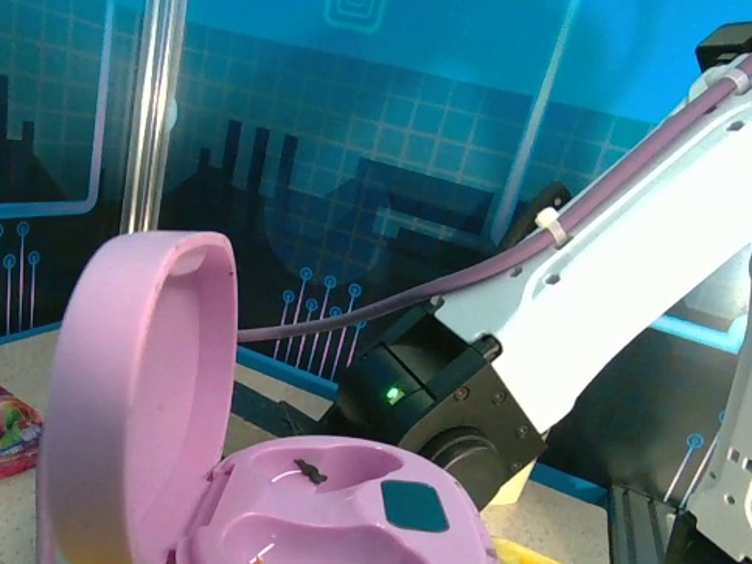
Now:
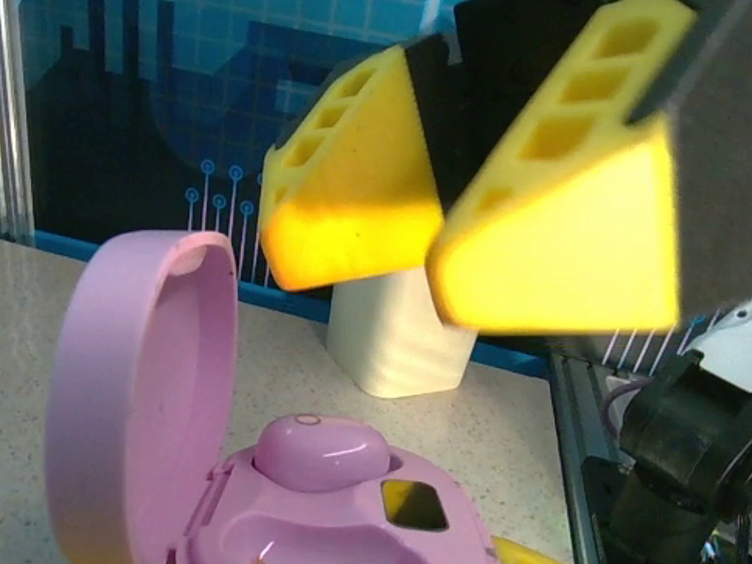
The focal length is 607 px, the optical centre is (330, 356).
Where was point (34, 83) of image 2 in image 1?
[171, 190]
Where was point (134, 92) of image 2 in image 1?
[253, 205]
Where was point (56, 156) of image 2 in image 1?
hidden
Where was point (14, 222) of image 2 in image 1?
hidden
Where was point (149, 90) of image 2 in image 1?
[266, 205]
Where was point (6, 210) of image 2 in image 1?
hidden
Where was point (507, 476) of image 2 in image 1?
out of view
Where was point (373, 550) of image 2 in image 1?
moved
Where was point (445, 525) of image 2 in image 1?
on the gripper
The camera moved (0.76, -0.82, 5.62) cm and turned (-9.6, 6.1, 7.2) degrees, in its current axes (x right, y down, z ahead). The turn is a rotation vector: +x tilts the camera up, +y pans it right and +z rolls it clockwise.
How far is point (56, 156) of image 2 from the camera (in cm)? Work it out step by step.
Match in image 1: hidden, so can't triangulate
Estimated depth ≈ 78.1 cm
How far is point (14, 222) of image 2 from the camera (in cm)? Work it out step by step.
Match in image 1: hidden, so can't triangulate
Estimated depth ≈ 81.4 cm
